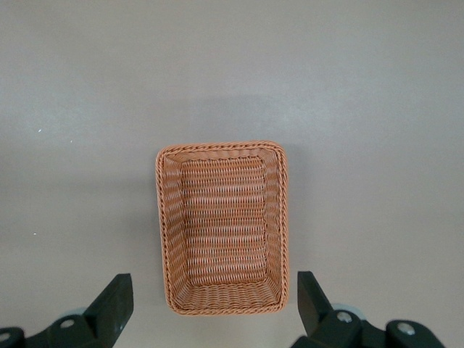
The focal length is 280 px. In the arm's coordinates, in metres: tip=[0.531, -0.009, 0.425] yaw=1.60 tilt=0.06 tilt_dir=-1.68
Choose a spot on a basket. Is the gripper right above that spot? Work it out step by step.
Basket: pixel (222, 190)
Where the gripper would land: (238, 182)
Error right in the picture ~ -0.032 m
Error up in the picture ~ -0.016 m
Picture right, in the arm's axes = (cos(yaw), sin(yaw)) = (cos(1.60), sin(1.60)) = (-0.029, 1.000)
Picture up, in the arm's axes = (-sin(yaw), cos(yaw)) = (-1.000, -0.029)
Move = error right * picture right + error up * picture up = -0.032 * (-0.029, 1.000) + (-0.016) * (-1.000, -0.029) = (0.017, -0.032) m
New position = tip + move = (0.531, -0.009) + (0.017, -0.032) = (0.548, -0.041) m
Distance to move = sqrt(0.017**2 + (-0.032)**2) = 0.036 m
Lined up (within 0.02 m)? 0.036 >= 0.02, so no
